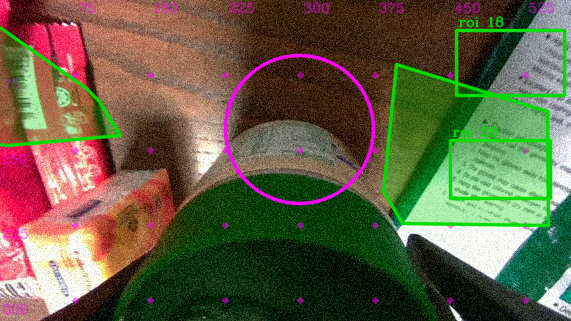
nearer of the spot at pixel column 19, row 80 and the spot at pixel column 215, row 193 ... The spot at pixel column 215, row 193.
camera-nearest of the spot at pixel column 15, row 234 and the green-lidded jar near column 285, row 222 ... The green-lidded jar near column 285, row 222.
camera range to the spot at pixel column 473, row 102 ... 11.2 cm.
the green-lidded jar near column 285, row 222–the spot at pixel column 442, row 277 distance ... 4.4 cm.
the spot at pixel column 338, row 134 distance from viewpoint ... 12.4 cm.
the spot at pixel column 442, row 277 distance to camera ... 6.8 cm.
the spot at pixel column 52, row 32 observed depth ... 11.3 cm.
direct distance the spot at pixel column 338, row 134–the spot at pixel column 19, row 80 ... 12.9 cm.
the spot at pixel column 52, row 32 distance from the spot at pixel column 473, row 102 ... 16.7 cm.
